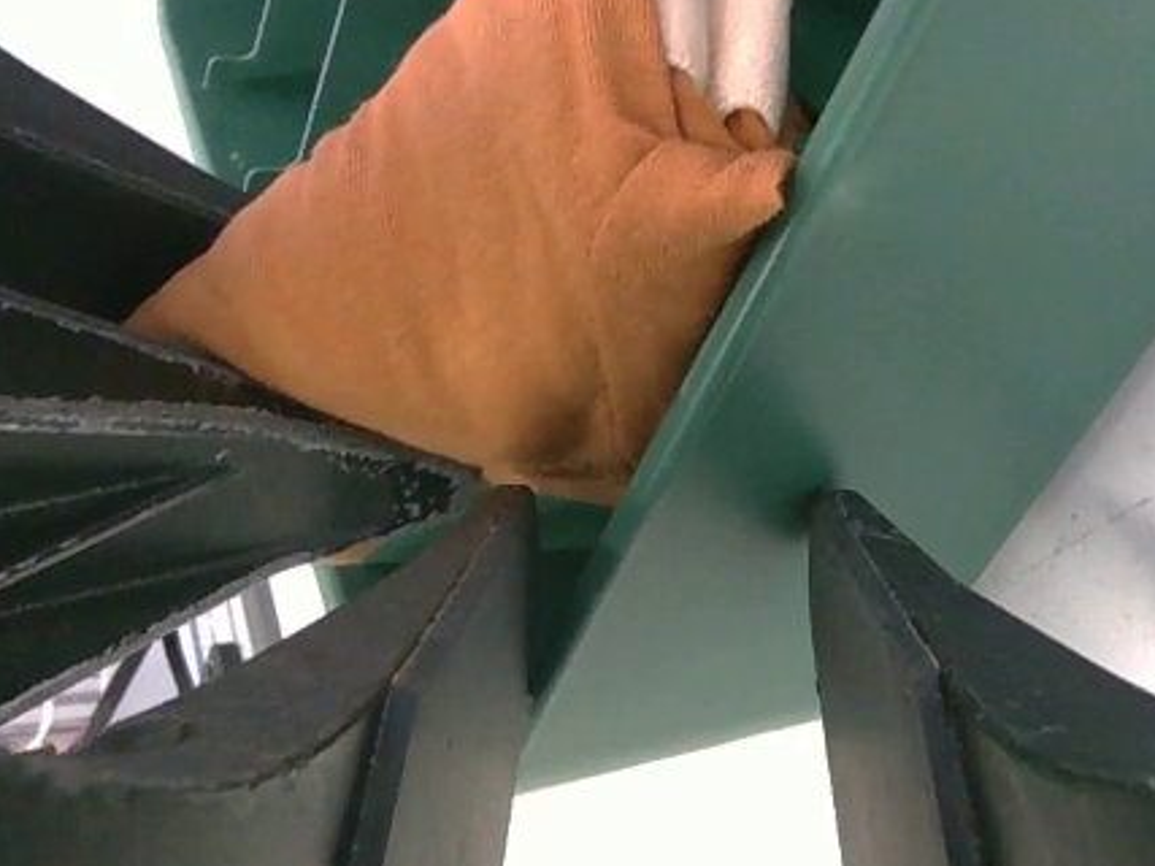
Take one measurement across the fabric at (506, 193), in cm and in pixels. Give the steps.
Actual span ≈ 4.4 cm
Edge pixels: (393, 78), (683, 373)
Span in pixels = √((683 − 393)² + (373 − 78)²) = 414 px
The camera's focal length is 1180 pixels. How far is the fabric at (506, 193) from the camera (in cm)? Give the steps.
Depth = focal length × actual span / span in pixels = 1180 × 4.4 / 414 = 12.5 cm
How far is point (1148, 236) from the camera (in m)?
0.14
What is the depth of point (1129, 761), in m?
0.06
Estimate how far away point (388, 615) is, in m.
0.10
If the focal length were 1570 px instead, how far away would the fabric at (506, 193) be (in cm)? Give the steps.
Depth = focal length × actual span / span in pixels = 1570 × 4.4 / 414 = 16.7 cm
